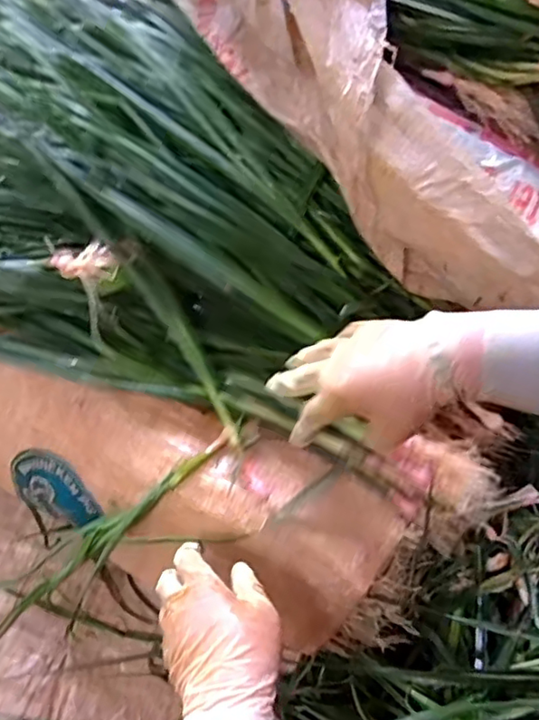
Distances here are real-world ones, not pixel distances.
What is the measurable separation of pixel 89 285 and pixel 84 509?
197 millimetres

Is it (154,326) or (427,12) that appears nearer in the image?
(154,326)

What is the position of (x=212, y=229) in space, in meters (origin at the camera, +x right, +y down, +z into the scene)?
(-0.047, -0.100, 0.499)

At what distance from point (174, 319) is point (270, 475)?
14.8 centimetres

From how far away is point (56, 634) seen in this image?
1.905ft

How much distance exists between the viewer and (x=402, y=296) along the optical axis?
0.547 m

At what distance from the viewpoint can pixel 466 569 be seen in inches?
21.25

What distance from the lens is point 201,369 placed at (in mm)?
492

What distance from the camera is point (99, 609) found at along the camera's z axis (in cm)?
59.4

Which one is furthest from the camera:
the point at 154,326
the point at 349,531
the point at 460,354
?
the point at 154,326

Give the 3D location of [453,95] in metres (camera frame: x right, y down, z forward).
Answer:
(0.169, -0.238, 0.609)

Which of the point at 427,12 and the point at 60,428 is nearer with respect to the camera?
the point at 60,428

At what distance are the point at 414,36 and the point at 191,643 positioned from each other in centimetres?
54.0

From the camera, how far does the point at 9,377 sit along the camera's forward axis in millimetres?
535

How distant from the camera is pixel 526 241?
494mm

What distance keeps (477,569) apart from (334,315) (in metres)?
0.261

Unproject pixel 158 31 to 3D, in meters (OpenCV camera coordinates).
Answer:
(-0.102, -0.288, 0.583)

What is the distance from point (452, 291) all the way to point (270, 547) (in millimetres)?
269

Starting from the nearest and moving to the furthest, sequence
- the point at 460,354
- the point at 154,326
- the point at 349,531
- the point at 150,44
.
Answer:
the point at 460,354, the point at 349,531, the point at 154,326, the point at 150,44

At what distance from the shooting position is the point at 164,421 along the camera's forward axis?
49.6 cm

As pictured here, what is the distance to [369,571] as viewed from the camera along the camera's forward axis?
1.424 ft

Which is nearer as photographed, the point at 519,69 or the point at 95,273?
the point at 95,273

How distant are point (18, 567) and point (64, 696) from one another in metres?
0.145
